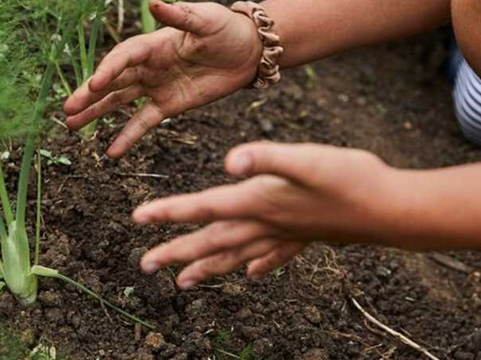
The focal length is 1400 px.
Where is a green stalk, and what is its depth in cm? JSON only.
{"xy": [18, 226], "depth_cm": 102.5}
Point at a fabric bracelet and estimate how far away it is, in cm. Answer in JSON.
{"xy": [267, 43], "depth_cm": 111.0}
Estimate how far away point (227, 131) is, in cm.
134.3
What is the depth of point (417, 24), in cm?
115.3
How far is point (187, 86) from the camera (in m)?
1.083
